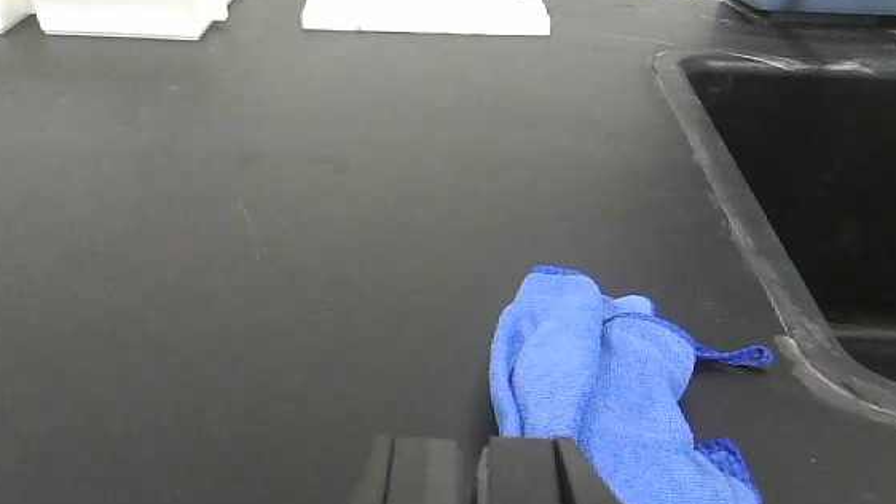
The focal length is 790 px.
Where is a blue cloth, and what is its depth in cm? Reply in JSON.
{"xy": [617, 407], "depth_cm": 26.6}
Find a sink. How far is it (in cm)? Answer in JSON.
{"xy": [856, 182], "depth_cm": 73.2}
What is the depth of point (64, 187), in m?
0.461
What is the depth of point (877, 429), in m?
0.328
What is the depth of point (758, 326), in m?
0.378
